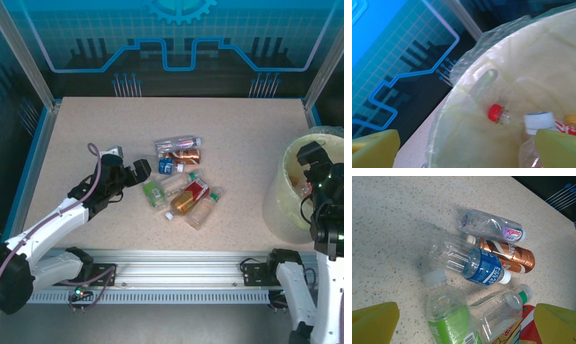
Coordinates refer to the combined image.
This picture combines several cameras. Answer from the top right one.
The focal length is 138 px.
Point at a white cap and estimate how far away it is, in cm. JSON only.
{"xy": [537, 122], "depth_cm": 15.0}
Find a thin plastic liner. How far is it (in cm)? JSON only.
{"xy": [467, 66], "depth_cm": 20.3}
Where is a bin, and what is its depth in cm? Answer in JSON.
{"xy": [467, 115], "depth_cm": 21.5}
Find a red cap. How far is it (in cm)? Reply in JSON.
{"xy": [495, 112], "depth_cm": 23.4}
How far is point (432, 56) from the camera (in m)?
0.635
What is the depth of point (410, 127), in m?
0.733
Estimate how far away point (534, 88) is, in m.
0.239
